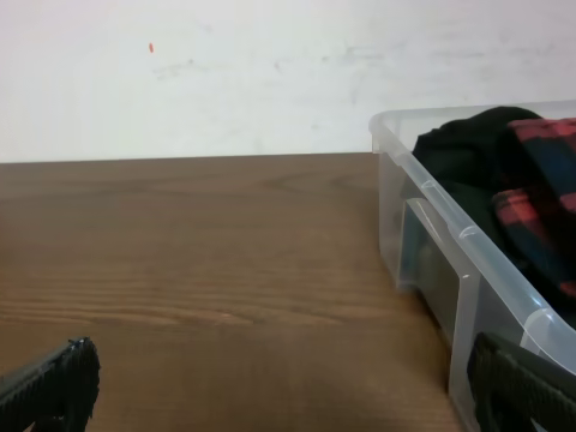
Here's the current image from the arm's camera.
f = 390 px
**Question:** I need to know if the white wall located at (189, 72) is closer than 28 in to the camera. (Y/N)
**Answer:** Y

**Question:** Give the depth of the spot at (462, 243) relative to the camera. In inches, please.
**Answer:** Approximately 7.7 in.

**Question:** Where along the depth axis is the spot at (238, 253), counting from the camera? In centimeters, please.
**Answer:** Close to 40.2 cm.

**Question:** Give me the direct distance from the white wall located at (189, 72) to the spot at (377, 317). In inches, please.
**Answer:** 16.6 in or so.

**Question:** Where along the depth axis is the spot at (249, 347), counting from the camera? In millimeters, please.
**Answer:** Around 301 mm.

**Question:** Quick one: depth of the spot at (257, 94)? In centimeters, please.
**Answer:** I'd estimate 56.3 cm.

